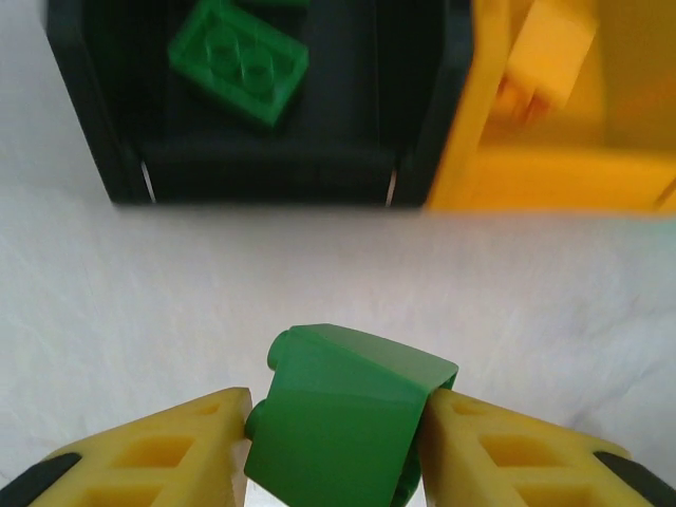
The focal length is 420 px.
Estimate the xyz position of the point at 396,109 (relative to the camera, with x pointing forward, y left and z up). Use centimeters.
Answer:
(17.0, -2.7, 6.0)

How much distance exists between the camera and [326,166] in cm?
15.2

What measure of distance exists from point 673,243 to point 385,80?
0.579ft

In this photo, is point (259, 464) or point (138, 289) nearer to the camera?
point (259, 464)

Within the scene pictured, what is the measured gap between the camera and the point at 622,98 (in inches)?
8.01

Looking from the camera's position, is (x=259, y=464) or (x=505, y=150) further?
(x=505, y=150)

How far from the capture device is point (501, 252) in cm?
20.5

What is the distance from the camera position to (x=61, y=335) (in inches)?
6.91

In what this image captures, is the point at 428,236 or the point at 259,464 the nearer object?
the point at 259,464

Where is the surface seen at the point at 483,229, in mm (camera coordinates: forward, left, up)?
(205, -75, 12)

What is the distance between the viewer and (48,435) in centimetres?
17.2

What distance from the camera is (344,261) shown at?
7.65 inches

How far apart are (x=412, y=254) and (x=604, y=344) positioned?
11.1cm

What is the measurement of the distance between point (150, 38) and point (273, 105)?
55 millimetres

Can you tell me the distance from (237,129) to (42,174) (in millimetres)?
87

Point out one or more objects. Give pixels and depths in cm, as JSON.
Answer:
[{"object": "green brick", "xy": [238, 58], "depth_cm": 16.9}, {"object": "orange brick", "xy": [544, 58], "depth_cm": 17.6}, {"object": "black container", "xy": [264, 169], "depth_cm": 15.1}, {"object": "orange container", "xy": [549, 174], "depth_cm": 16.3}, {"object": "green lego", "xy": [343, 417], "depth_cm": 7.9}]

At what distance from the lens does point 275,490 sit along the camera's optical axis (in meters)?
0.080

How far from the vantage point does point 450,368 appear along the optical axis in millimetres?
102
